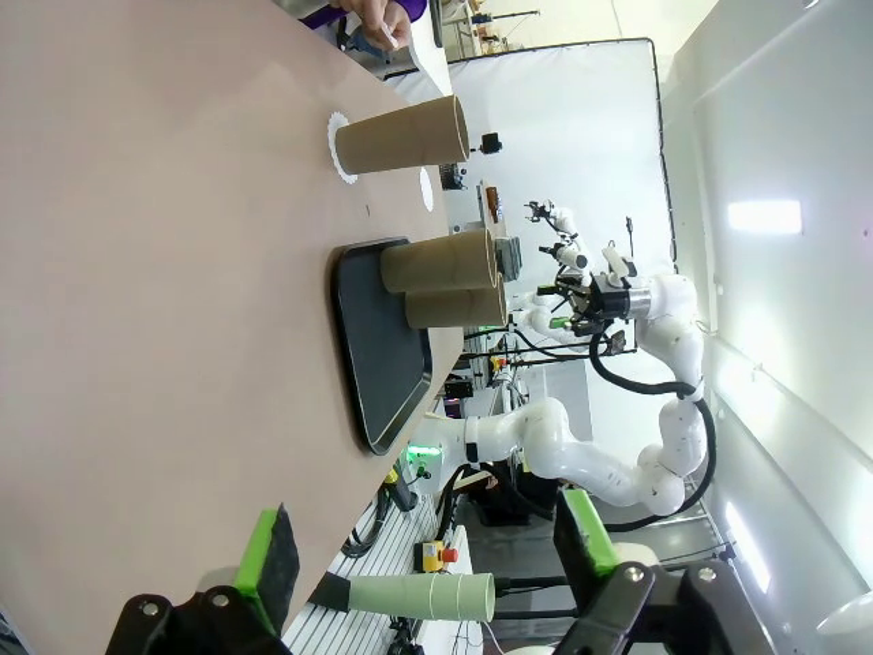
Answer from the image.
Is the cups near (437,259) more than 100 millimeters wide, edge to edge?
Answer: No
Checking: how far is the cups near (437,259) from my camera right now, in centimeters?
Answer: 67 centimeters
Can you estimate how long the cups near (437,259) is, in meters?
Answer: 0.16 meters
